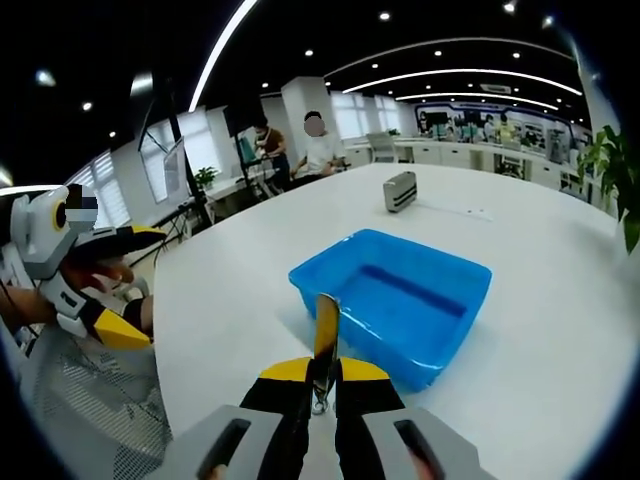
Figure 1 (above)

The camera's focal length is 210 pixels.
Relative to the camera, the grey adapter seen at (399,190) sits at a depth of 0.41 meters.
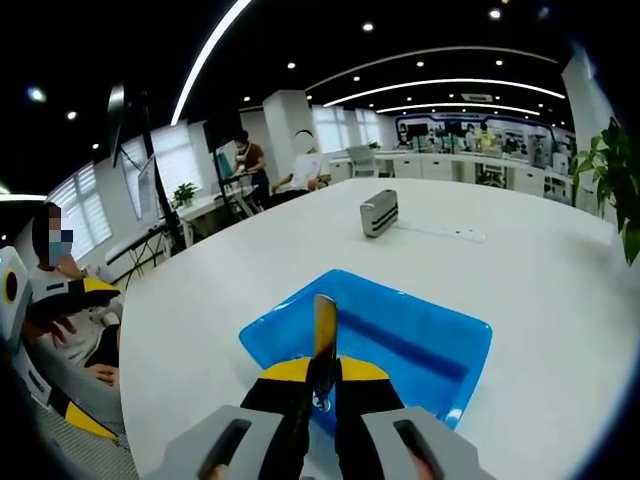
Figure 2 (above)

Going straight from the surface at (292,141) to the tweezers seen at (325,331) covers 3.96 meters.
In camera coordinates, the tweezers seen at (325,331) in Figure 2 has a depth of 0.08 meters.
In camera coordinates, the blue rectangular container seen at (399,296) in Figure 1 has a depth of 0.22 meters.
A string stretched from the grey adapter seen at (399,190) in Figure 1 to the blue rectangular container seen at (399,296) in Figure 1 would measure 0.27 meters.
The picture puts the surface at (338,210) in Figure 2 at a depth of 0.60 meters.
